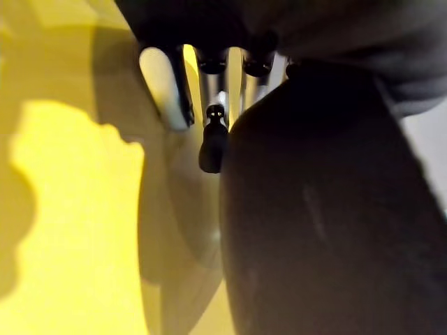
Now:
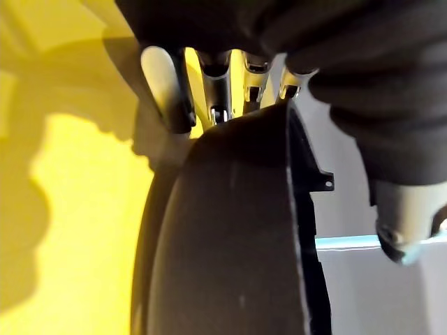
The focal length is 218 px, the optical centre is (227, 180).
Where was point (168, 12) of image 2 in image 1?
on the gripper
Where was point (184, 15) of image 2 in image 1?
on the gripper
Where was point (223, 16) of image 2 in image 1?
on the gripper
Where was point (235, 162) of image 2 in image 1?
moved
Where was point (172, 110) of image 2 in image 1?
on the gripper
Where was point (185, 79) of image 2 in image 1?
on the gripper
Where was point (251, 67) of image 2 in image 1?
on the gripper
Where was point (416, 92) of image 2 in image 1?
on the gripper
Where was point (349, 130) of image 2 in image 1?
on the gripper
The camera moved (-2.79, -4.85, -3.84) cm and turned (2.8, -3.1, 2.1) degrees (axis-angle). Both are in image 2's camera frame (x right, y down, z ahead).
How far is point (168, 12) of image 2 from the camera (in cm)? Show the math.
Same point in image 1: it moves with the camera, so can't triangulate
Depth by eye ≈ 6.6 cm
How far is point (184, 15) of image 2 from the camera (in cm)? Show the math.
Same point in image 1: it moves with the camera, so can't triangulate
Depth by eye ≈ 6.5 cm
